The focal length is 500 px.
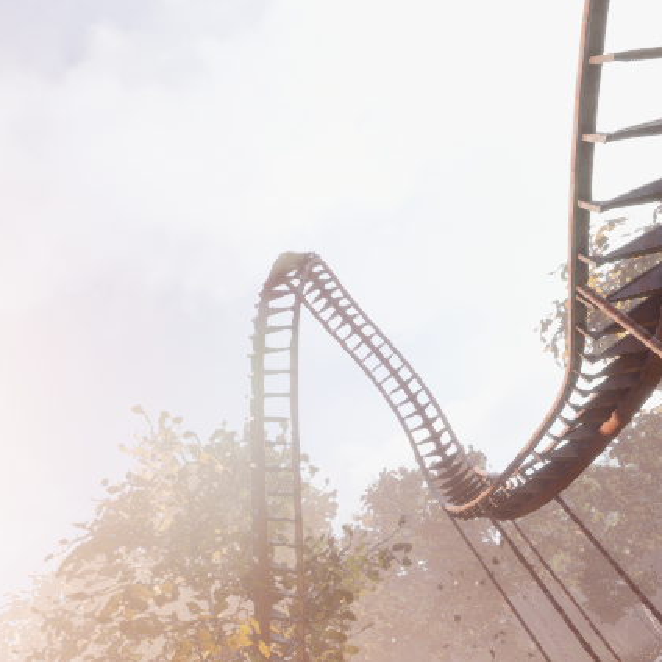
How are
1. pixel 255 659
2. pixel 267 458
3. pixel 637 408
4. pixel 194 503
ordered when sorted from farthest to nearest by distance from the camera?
pixel 267 458 → pixel 194 503 → pixel 255 659 → pixel 637 408

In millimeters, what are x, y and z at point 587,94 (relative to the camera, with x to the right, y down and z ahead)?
(3349, -3197, 6913)

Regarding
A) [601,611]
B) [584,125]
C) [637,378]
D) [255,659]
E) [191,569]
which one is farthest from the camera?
[601,611]

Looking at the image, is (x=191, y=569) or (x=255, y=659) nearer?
(x=255, y=659)

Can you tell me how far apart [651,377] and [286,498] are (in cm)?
1925

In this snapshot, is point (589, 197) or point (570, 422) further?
point (570, 422)

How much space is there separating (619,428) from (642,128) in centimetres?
821

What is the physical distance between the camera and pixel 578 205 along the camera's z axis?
771cm

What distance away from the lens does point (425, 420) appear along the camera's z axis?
1159 inches

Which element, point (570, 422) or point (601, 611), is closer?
point (570, 422)

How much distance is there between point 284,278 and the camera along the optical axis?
70.5 feet

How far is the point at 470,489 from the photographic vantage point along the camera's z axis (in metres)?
23.9

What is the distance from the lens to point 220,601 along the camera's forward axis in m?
19.2

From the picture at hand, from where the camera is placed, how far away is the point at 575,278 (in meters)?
8.63

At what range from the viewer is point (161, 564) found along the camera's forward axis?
2051cm

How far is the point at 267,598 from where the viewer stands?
19251 millimetres

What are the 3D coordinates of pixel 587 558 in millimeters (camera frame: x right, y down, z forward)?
(25184, 22505, 57242)

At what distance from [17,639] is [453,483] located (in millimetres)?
45505

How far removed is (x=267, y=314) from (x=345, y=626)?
14786mm

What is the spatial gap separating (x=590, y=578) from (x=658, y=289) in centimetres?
5581

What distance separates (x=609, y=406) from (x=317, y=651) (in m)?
15.9

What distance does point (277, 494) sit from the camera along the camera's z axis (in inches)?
752

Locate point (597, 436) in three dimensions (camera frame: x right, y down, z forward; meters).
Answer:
(6.33, 2.46, 13.57)
